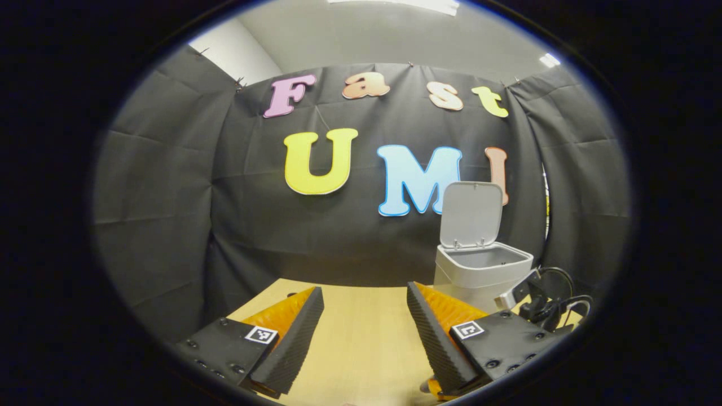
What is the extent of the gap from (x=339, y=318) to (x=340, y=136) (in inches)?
33.75

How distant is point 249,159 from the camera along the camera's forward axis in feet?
2.611

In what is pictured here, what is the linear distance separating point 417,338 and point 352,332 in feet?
0.671

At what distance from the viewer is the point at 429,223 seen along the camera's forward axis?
2.512 feet

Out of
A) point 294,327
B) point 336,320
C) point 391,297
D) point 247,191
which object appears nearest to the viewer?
point 294,327

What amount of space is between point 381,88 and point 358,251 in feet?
3.130

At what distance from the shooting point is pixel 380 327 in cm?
46.9

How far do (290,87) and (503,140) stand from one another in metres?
1.306

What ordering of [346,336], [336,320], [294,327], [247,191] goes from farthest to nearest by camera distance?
[247,191]
[336,320]
[346,336]
[294,327]

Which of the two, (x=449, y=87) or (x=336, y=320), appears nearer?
(x=336, y=320)

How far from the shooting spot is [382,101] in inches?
29.95

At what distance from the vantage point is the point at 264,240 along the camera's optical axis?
811mm

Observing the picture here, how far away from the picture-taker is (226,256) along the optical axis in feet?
2.713

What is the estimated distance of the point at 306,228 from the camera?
2.613ft

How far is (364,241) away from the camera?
0.787m

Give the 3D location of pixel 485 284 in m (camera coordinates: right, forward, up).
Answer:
(0.258, 0.274, -0.177)

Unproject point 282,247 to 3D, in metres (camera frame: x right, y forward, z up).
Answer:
(-0.380, 0.808, -0.218)

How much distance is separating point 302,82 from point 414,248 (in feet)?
3.965

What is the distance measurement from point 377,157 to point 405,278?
655 millimetres

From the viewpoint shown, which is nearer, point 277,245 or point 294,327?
point 294,327

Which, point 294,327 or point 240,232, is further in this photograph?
point 240,232

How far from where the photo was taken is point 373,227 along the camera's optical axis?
78.2cm

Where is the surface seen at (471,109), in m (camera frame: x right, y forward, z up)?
(0.637, 0.736, 0.646)
